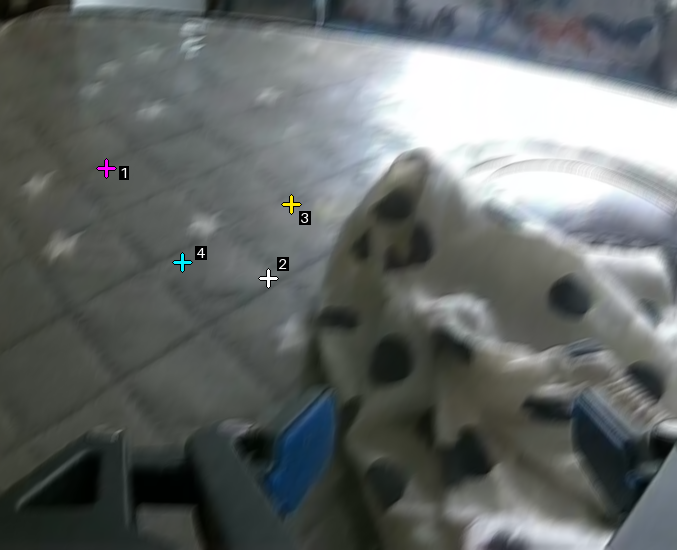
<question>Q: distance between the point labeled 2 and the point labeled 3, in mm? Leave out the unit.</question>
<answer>72</answer>
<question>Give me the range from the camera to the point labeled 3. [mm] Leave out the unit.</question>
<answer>386</answer>
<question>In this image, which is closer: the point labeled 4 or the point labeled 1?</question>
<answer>point labeled 4</answer>
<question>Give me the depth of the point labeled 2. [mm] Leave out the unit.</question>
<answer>332</answer>
